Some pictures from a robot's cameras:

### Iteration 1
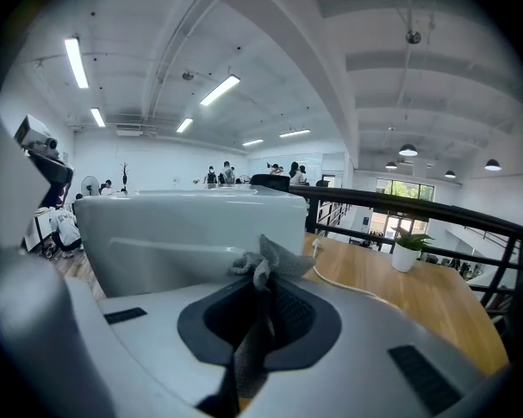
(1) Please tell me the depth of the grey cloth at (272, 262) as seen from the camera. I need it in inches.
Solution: About 4.2 in.
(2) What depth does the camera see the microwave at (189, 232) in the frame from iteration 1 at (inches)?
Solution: I'd estimate 4.2 in.
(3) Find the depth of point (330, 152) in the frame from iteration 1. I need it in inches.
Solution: 171.4 in or so.

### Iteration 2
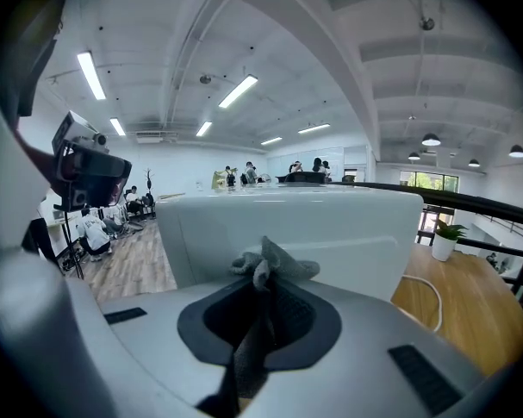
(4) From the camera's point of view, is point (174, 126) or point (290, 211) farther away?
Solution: Point (174, 126), I'd say.
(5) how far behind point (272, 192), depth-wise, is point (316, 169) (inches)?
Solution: I'd say 110.3 in.
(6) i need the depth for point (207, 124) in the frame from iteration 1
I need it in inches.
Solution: Point (207, 124) in the frame from iteration 1 sits about 178.5 in away.
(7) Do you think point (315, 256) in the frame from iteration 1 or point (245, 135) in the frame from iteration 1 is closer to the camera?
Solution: Pretty sure it's point (315, 256) in the frame from iteration 1.

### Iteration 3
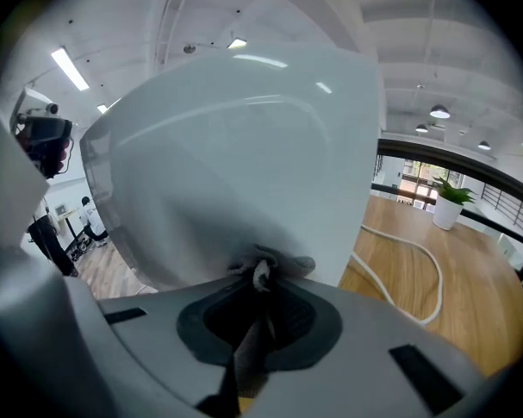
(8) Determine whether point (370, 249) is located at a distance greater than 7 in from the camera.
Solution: Yes
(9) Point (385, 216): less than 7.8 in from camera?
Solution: No
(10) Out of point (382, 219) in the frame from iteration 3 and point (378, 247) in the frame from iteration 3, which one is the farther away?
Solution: Farther: point (382, 219) in the frame from iteration 3
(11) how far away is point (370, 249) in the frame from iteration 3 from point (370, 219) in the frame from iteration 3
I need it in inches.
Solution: Approximately 5.9 in.
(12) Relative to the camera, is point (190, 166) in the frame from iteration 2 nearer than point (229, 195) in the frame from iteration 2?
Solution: No
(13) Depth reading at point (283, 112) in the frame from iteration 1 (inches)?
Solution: That's 153.7 in.
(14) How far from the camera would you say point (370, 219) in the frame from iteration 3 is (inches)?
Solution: Looks like 12.9 in.
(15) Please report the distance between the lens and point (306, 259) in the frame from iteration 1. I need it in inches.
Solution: Roughly 4.4 in from the viewpoint.
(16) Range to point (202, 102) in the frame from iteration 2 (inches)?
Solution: Maybe 120.8 in.
